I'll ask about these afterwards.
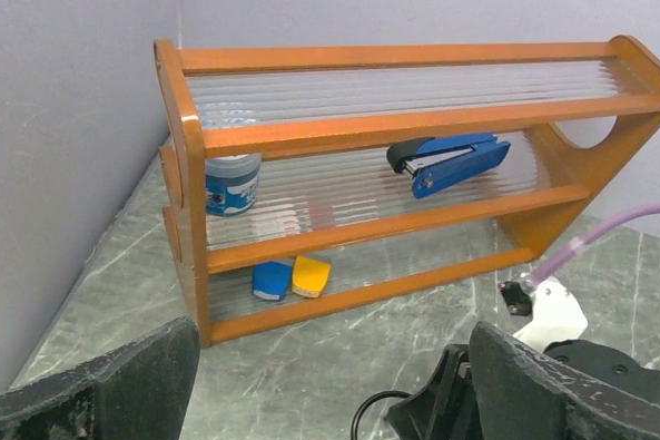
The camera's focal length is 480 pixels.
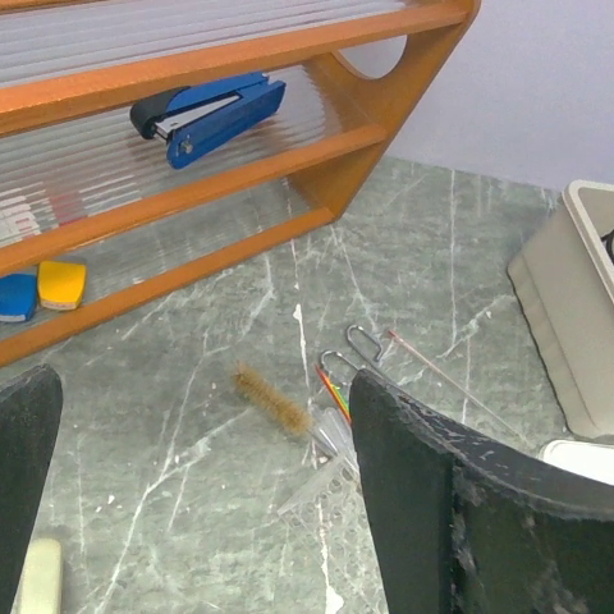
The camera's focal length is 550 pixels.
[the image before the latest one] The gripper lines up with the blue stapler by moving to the right.
